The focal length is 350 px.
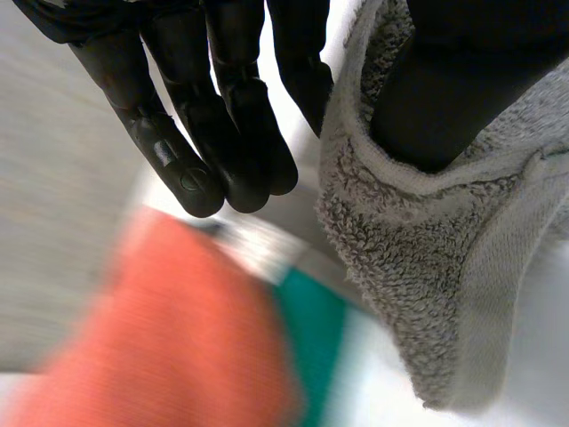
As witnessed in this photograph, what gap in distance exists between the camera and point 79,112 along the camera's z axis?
54.4cm

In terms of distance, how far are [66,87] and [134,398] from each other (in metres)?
0.505

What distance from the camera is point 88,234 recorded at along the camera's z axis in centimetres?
59.5

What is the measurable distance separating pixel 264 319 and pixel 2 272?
0.515 m

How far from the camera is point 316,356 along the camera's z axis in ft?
0.784

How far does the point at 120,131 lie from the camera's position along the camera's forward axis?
0.588 meters

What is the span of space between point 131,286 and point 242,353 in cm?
8.6

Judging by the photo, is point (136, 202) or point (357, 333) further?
point (136, 202)

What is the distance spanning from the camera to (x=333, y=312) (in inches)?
9.63

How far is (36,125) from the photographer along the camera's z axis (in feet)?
1.689

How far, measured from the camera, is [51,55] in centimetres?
50.5

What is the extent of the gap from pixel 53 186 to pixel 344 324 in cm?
52.2

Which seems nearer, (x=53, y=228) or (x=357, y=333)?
(x=357, y=333)

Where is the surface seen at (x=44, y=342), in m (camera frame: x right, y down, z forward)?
(-0.411, 0.214, 0.589)

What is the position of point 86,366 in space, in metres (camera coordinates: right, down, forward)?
(-0.122, 0.093, 0.213)

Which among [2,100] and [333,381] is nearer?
[333,381]

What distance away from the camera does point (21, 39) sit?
18.98 inches

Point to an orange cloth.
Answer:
(168,338)
